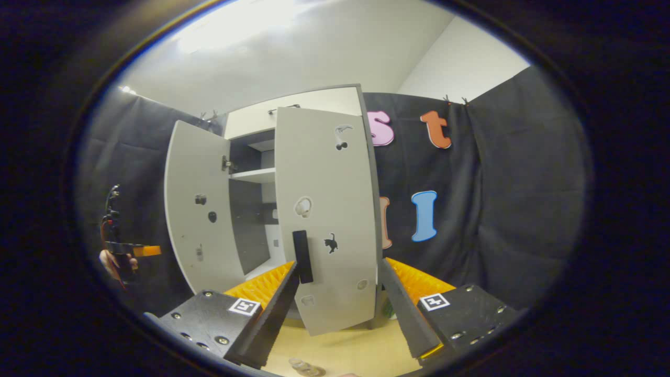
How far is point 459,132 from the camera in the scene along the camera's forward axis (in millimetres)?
801

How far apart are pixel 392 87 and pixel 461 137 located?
80.03 inches

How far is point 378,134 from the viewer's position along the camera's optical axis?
818mm

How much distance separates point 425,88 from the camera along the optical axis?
1.369 m

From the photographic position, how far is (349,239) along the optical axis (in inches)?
16.20

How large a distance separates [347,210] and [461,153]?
903mm

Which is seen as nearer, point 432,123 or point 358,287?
point 358,287

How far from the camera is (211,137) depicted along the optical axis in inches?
15.64

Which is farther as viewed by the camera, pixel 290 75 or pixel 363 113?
pixel 290 75

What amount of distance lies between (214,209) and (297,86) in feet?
7.952

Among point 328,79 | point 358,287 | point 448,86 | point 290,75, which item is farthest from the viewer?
point 328,79

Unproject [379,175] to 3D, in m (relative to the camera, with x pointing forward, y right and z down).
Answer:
(0.819, 0.219, -0.096)

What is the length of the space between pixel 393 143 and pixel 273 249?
88.4 centimetres

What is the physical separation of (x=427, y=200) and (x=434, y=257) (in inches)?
15.85

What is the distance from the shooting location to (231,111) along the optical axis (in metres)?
0.513

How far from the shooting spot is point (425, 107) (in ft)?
2.737

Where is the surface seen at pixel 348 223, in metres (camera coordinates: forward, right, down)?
(0.412, 0.033, 0.089)

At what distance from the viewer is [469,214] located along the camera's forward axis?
788 millimetres

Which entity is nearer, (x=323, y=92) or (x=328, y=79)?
(x=323, y=92)

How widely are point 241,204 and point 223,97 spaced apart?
2438 mm

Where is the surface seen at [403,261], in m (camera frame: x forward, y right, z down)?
(0.817, 0.380, 0.440)

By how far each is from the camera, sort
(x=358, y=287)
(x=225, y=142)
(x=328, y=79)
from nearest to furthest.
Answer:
(x=358, y=287)
(x=225, y=142)
(x=328, y=79)

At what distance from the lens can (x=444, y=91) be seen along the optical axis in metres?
1.070
